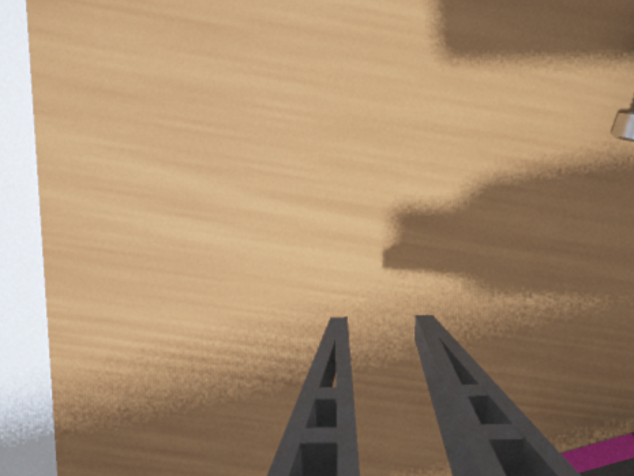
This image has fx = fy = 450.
<question>Quick sanity check: the spot at [576, 261] more than 0.075 m out from the camera?</question>
<answer>Yes.</answer>
<question>what is distance between the spot at [210, 72] and the spot at [346, 222]
Answer in a sentence.</question>
<answer>My estimate is 0.055 m.</answer>
<question>How far is the spot at [514, 291] from the spot at [576, 261]? Tell me briefly.</question>
<answer>roughly 0.020 m</answer>
<question>Guess how far the spot at [210, 72] is from the lens. Answer in a sentence.</question>
<answer>The depth is 0.119 m.</answer>
